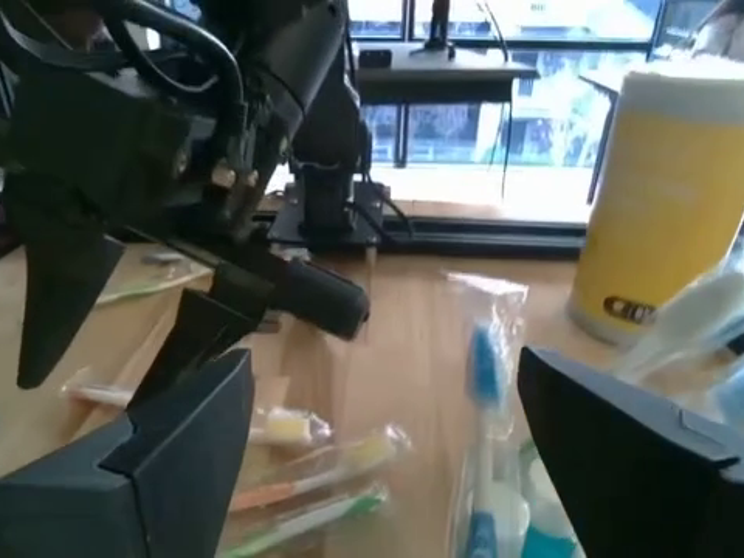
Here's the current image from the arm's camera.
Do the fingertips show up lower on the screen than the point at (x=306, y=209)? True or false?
True
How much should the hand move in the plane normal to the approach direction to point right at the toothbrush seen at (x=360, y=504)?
0.004 m left, 0.160 m down
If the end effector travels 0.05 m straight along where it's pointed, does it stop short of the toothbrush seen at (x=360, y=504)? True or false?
True
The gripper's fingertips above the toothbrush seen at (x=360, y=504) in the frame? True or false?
True
